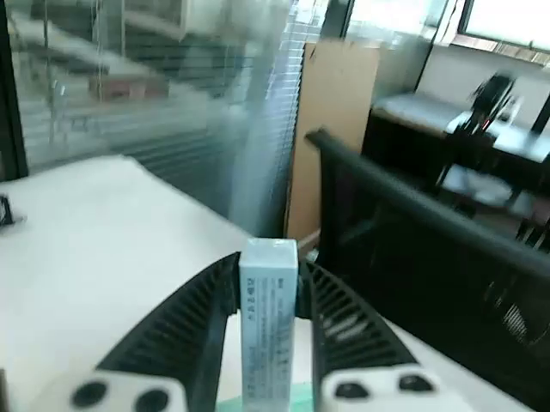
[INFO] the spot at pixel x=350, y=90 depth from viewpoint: 1.280 meters
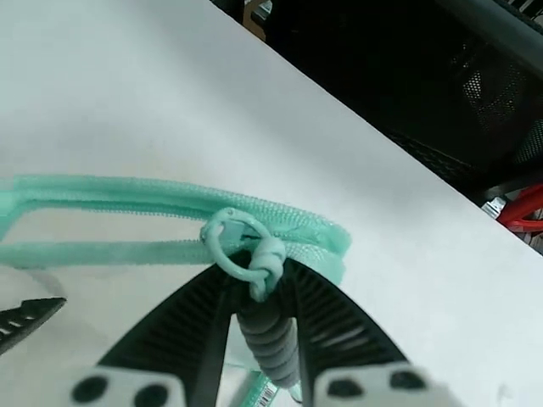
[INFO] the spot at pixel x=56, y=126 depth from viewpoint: 0.349 meters
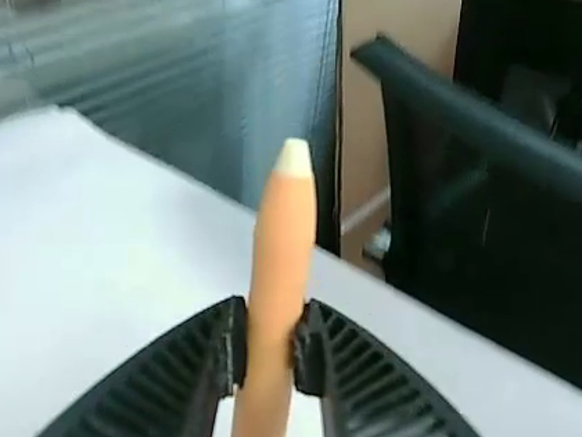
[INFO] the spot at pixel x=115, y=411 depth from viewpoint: 0.095 meters
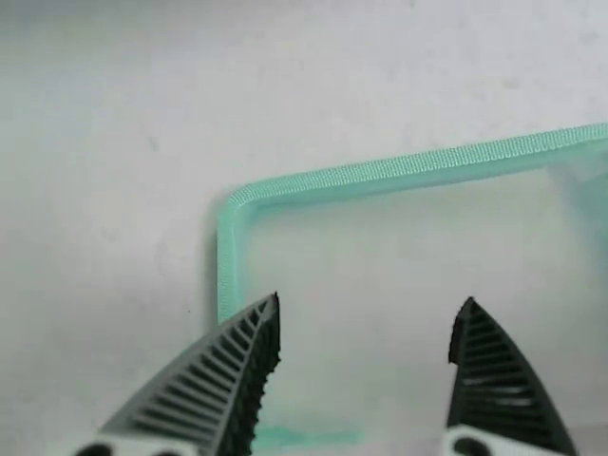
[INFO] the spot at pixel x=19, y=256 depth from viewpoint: 0.241 meters
